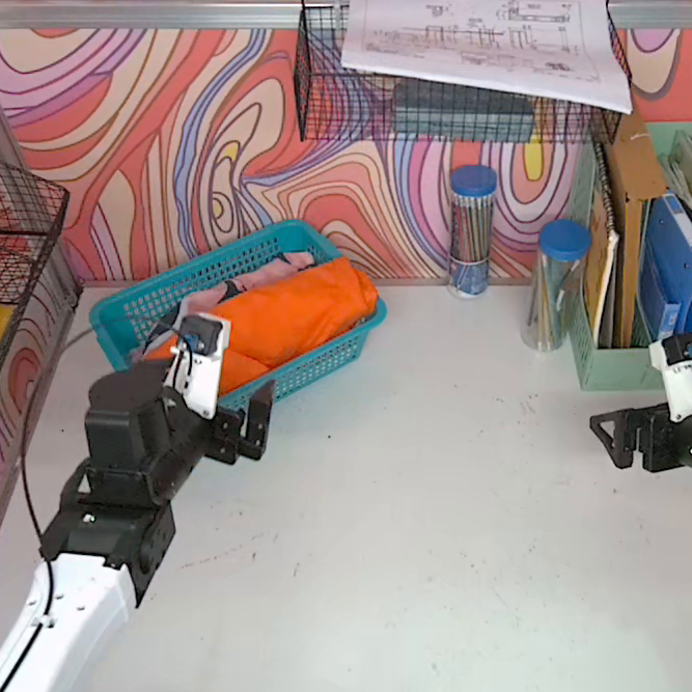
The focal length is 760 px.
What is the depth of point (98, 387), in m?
0.600
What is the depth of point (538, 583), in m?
0.915
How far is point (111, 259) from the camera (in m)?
1.225
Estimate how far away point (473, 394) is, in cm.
108.7
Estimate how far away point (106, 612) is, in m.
0.530
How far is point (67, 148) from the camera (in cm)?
106.6
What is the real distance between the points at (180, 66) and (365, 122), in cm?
25.2
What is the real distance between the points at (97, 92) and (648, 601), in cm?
95.1
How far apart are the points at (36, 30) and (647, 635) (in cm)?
103.4
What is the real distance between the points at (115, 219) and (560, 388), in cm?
71.7
